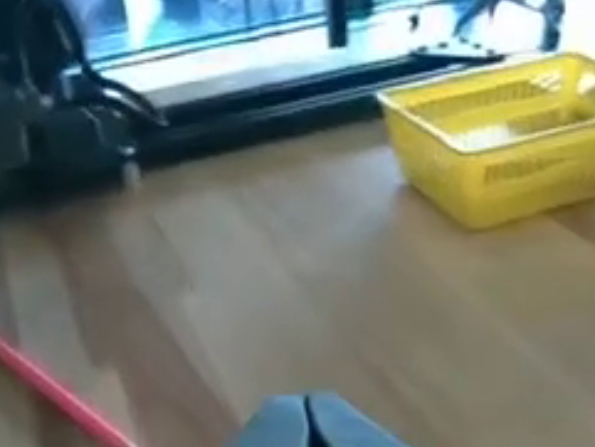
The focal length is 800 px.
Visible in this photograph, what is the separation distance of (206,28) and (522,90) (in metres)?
3.16

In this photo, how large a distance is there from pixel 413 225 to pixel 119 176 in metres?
0.22

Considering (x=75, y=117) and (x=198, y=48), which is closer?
(x=75, y=117)

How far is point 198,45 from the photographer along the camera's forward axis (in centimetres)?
360.8

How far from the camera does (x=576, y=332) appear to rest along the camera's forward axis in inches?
15.18

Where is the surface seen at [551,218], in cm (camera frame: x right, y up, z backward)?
(14.8, 0.2, -48.2)

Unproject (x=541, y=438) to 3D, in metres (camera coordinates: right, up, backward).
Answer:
(0.098, -0.087, -0.324)

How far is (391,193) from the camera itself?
52.5 cm

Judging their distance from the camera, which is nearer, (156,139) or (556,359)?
(556,359)

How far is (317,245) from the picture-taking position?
1.555 feet

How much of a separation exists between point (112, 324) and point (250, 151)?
225 mm

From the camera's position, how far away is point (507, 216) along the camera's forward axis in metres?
0.47

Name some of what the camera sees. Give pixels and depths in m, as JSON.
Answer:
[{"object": "stick", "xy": [62, 401], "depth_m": 0.355}]

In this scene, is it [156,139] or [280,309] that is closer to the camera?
[280,309]

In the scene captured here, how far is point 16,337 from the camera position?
1.347 ft

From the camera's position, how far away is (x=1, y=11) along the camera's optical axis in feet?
1.61

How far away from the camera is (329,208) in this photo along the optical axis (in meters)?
0.51

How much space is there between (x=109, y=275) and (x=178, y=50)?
10.721ft
